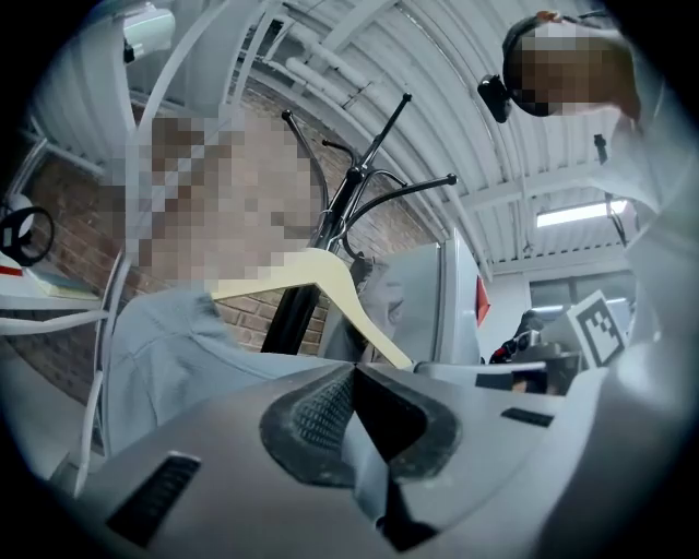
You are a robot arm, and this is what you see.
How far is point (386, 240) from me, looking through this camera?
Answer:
121.9 centimetres
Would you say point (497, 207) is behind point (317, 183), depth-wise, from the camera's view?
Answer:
Yep
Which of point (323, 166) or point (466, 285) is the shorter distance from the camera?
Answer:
Point (466, 285)
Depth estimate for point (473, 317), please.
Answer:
43.6 centimetres
